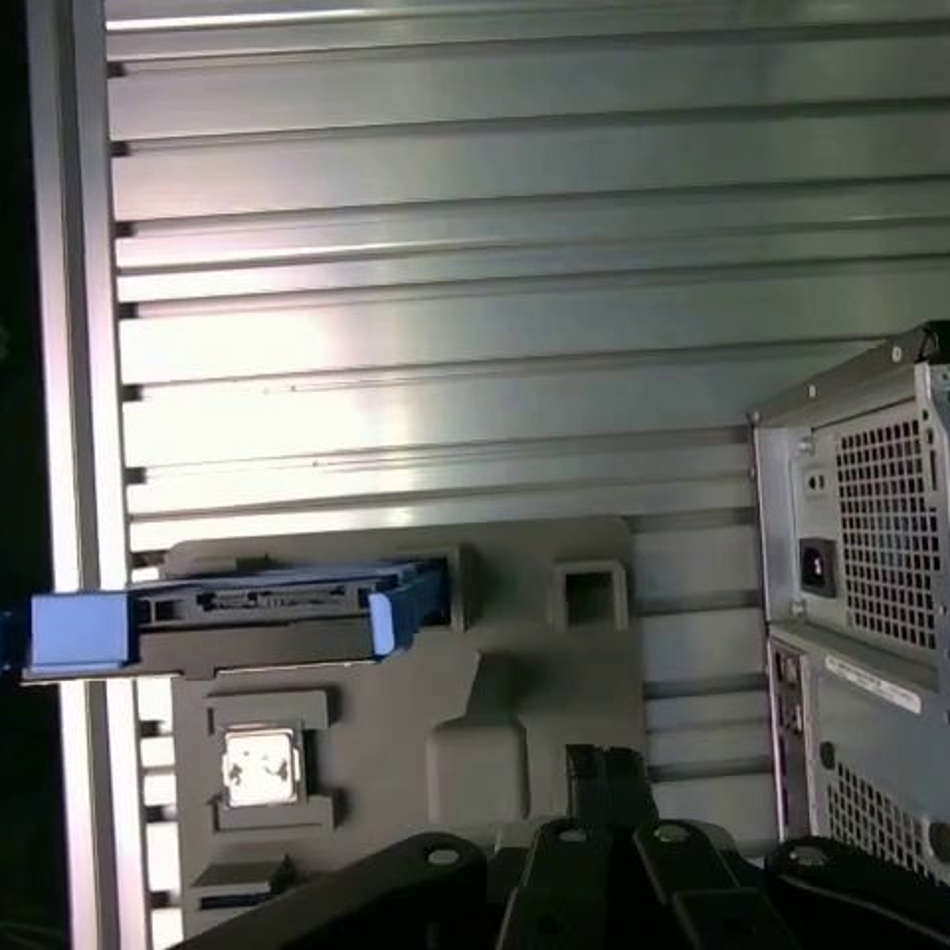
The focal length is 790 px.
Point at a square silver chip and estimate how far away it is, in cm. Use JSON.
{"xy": [262, 772], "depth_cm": 34.6}
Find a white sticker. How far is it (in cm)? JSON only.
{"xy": [838, 667], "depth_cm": 28.4}
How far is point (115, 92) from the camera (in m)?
0.377
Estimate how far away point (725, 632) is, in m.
0.375
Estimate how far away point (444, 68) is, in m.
0.383
